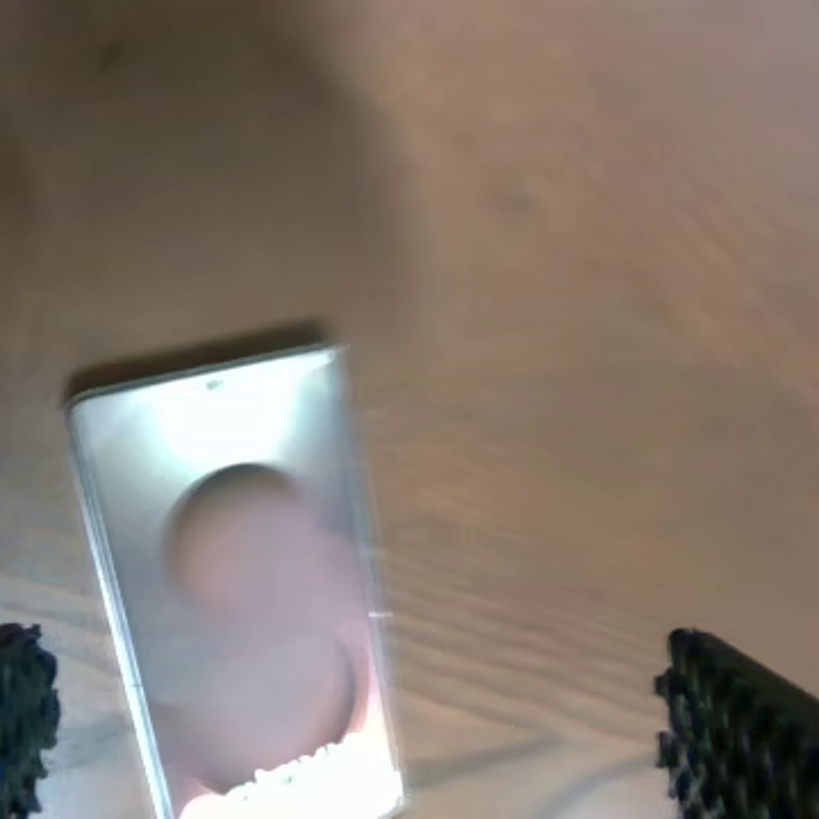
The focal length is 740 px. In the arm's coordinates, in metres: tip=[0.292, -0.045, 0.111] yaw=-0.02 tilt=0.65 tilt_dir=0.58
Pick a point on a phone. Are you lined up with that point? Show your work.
Phone: pixel (228, 522)
Going straight down, the gripper lands at: (129, 495)
Gap right in the picture ≈ 0.027 m
Gap up in the picture ≈ -0.010 m
Picture right, in the arm's axes = (cos(yaw), sin(yaw)) = (cos(-0.02), sin(-0.02)) = (1.000, -0.020)
Picture up, in the arm's axes = (-sin(yaw), cos(yaw)) = (0.020, 1.000)
Move = gap right × picture right + gap up × picture up = 0.027 × (1.000, -0.020) + (-0.010) × (0.020, 1.000) = (0.027, -0.011) m
Goal = tip + move = (0.292, -0.045) + (0.027, -0.011) = (0.319, -0.056) m
Length of the move = √(0.027² + (-0.011)²) = 0.029 m
Lined up (within 0.02 m)? 0.029 ≥ 0.02, so no
